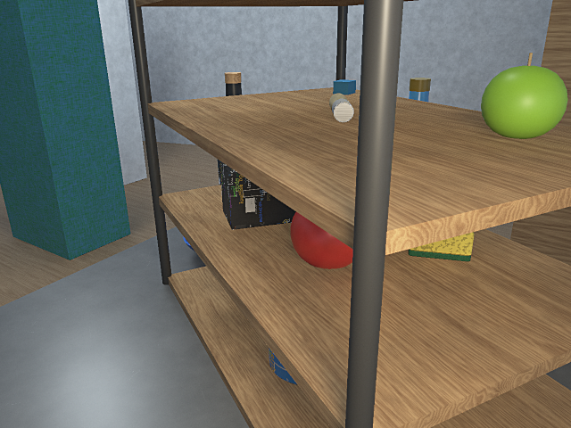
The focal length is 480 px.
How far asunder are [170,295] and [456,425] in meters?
0.432

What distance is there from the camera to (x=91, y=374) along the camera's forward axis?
556 millimetres

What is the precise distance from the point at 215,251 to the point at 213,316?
15.6cm

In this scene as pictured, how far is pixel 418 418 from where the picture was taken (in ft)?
0.981

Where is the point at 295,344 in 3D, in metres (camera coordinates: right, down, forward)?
(0.008, 0.101, 0.368)

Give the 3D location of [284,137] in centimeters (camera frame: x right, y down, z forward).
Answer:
(-0.2, -7.0, 43.4)

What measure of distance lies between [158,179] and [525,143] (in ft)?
1.574

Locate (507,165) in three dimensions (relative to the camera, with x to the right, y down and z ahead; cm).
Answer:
(15.6, -3.4, 33.9)

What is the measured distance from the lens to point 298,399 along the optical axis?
1.638 feet

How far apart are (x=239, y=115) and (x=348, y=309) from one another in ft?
0.857

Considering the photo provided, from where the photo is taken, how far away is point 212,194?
70.0 centimetres

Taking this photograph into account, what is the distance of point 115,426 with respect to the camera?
482mm

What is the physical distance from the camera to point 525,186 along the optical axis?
29.5 centimetres

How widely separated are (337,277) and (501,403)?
8.57 inches

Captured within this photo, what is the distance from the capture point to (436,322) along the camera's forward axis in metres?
0.394

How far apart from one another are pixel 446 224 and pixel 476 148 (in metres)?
0.161

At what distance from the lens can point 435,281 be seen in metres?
0.457

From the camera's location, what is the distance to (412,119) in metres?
0.504
